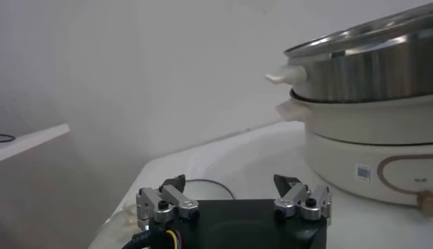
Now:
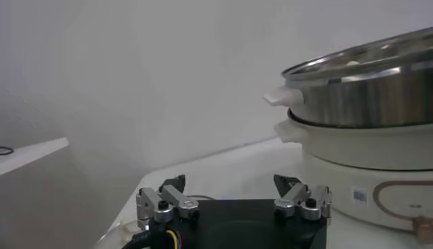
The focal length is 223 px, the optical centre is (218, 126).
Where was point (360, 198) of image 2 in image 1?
[364, 175]
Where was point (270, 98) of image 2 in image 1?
[273, 76]
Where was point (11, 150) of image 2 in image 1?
[12, 138]
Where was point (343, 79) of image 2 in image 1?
[347, 52]
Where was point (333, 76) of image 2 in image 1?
[337, 48]
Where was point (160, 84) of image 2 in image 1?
[160, 71]
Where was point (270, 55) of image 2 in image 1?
[271, 39]
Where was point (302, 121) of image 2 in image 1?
[304, 99]
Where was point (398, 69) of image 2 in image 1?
[405, 37]
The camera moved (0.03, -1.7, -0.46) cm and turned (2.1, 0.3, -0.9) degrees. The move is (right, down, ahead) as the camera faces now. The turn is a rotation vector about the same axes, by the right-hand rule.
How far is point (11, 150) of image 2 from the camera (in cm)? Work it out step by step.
In image 1: (12, 138)
Lens distortion: small
Corrected for the turn = (12, 138) rotated by (-2.1, -0.3, 0.9) degrees = (9, 143)
Disparity in y = 143 - 150 = -7 px, too small to triangulate
Estimated depth ~ 53.5 cm
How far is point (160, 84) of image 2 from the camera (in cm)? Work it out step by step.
In image 1: (160, 71)
Lens distortion: small
Corrected for the turn = (160, 71) rotated by (-2.1, -0.3, 0.9) degrees = (160, 79)
Disparity in y = 79 - 84 = -5 px, too small to triangulate
Estimated depth ~ 66.6 cm
